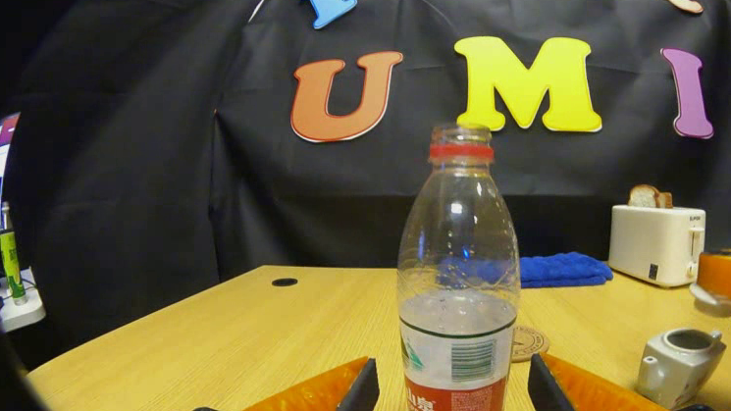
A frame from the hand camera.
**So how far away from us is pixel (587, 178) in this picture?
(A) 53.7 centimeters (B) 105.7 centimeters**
A

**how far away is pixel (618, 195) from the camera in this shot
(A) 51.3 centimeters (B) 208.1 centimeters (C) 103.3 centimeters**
A

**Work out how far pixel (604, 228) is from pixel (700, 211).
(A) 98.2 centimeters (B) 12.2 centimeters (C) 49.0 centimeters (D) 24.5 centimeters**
D

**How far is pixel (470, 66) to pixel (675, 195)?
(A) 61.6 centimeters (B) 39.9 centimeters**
A

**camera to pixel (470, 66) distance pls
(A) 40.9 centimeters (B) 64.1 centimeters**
B

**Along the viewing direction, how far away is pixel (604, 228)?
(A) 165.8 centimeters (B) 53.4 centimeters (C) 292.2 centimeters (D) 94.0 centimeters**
B

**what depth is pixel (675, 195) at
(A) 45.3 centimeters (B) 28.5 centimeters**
A

